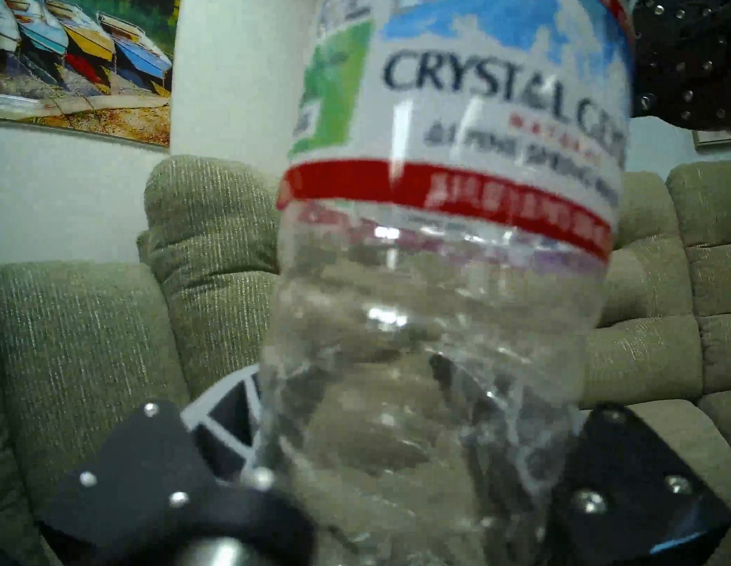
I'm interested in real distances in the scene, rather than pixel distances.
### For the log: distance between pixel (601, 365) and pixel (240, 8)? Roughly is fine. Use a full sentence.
Going straight from pixel (601, 365) to pixel (240, 8) covers 63 in.

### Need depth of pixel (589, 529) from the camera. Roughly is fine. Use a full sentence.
The z-distance from the camera to pixel (589, 529) is 2 in.

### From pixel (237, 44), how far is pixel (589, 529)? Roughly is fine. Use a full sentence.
The distance from pixel (237, 44) to pixel (589, 529) is 56 in.

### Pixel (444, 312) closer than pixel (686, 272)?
yes

